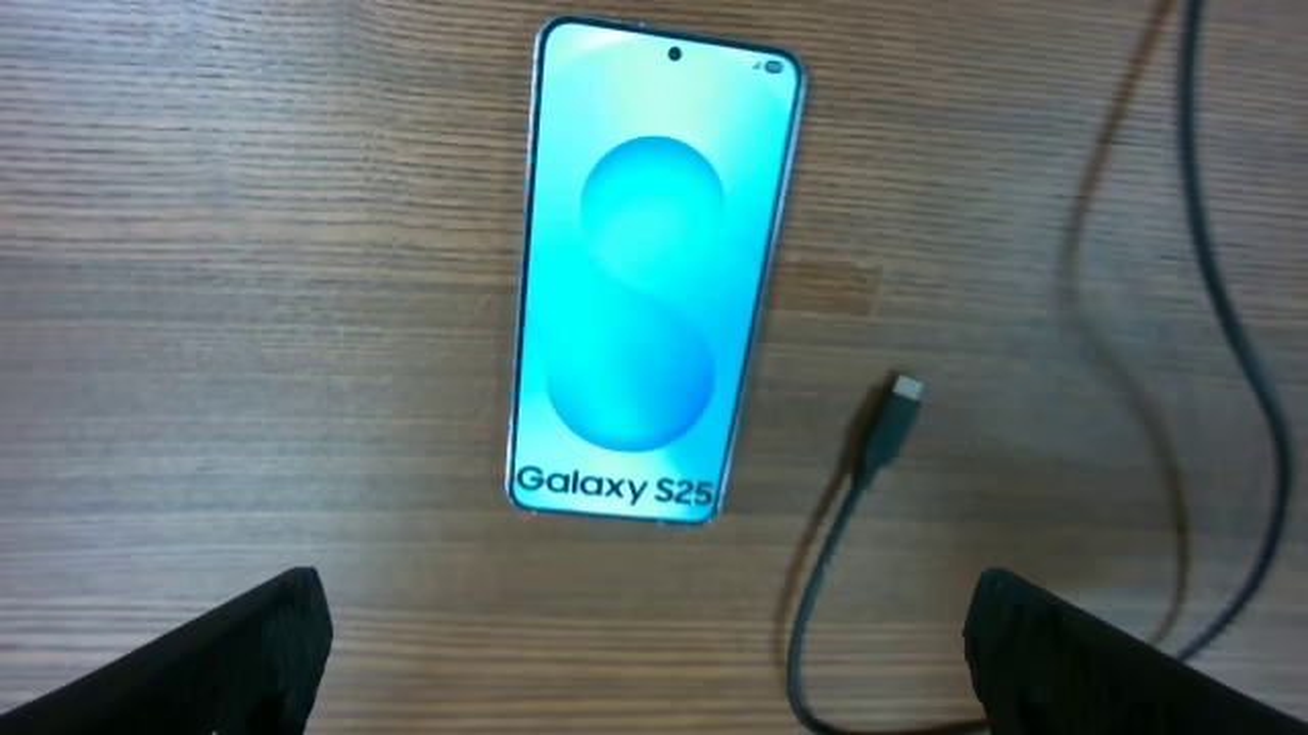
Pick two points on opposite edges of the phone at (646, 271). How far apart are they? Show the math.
Physical size ~ 6.9 cm
Edge pixels: (524, 261), (765, 281)
Apparent size = sqrt((765 - 524)**2 + (281 - 261)**2) = 242 px
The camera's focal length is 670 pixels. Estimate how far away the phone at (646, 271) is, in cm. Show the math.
Distance = focal length * physical size / apparent size = 670 * 6.9 / 242 = 19.1 cm
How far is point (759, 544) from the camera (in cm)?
23.8
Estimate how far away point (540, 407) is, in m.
0.203
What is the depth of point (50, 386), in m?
0.196
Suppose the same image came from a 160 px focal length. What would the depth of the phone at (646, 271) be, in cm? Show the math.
Distance = focal length * physical size / apparent size = 160 * 6.9 / 242 = 4.6 cm
